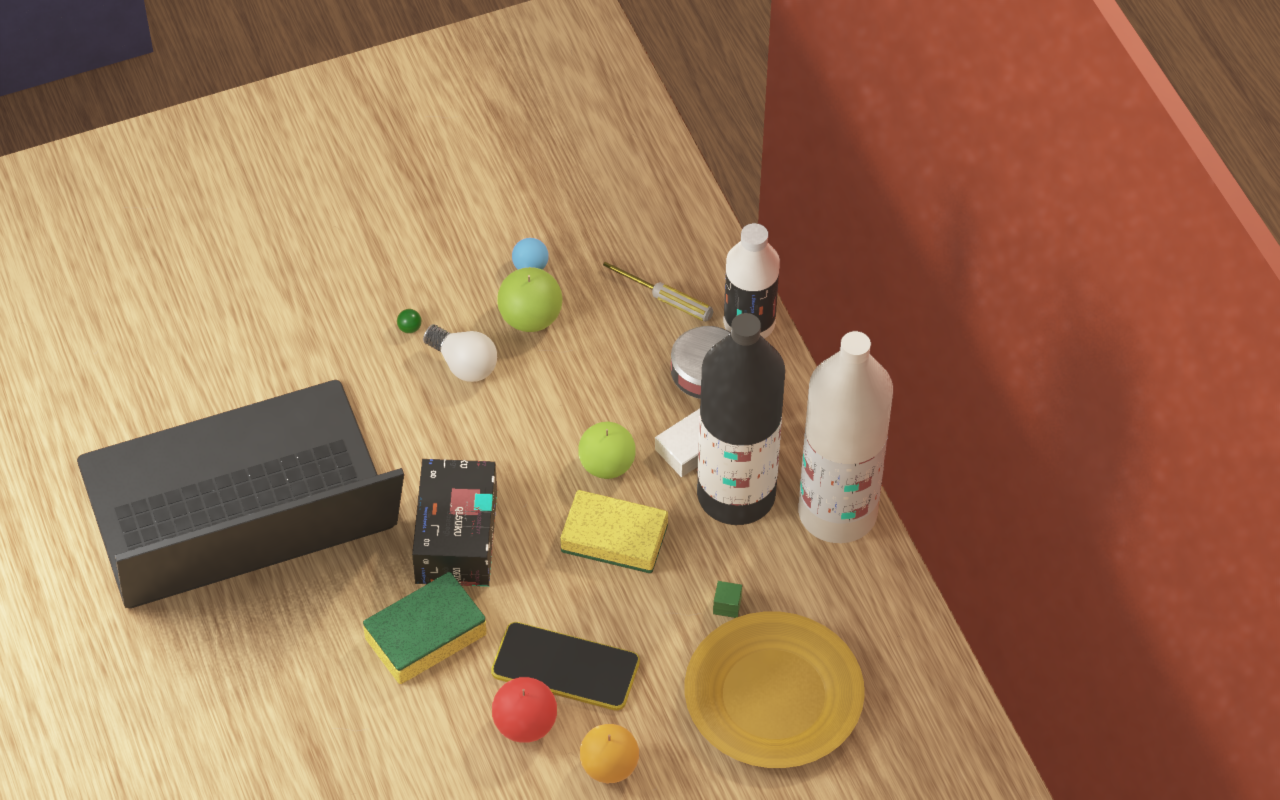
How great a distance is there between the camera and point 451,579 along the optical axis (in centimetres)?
329.5

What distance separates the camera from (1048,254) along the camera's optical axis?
3.381m

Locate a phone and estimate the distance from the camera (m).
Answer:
[567, 665], 3.265 m

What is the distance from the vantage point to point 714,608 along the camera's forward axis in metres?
3.301

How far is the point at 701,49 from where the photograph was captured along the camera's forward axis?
192.03 inches

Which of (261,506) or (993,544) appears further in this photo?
(993,544)

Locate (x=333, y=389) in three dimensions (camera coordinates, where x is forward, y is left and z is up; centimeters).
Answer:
(346.8, 34.7, 1.2)

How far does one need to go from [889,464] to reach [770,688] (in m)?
0.971

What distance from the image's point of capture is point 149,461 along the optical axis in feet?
11.184

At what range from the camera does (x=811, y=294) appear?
14.031 feet

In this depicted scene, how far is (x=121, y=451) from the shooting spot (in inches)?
134.51

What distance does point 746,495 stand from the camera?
333.2 cm

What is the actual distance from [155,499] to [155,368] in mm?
189

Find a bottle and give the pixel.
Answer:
(752, 279)

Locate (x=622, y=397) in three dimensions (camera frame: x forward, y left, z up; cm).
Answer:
(347.8, 2.0, 0.3)

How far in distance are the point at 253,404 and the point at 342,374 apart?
11.0 cm

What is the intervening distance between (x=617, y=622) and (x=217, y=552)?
0.436m

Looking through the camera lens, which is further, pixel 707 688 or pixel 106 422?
pixel 106 422
